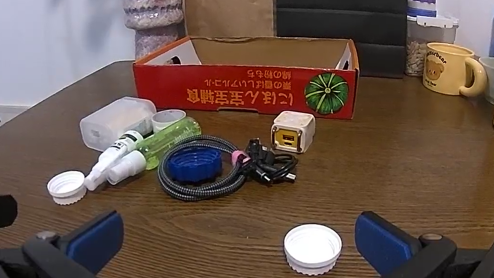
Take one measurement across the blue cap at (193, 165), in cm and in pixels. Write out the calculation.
Physical span ≈ 5.3 cm
Endpoints: (167, 165), (221, 165)
Apparent span = 221 - 167 = 54 px
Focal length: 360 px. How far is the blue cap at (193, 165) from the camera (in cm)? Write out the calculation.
Depth = focal length × physical span / apparent span = 360 × 5.3 / 54 = 35.3 cm
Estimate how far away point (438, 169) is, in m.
0.344
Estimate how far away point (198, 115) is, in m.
0.508
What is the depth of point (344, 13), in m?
0.628
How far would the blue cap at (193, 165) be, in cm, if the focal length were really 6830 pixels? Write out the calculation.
Depth = focal length × physical span / apparent span = 6830 × 5.3 / 54 = 670.4 cm
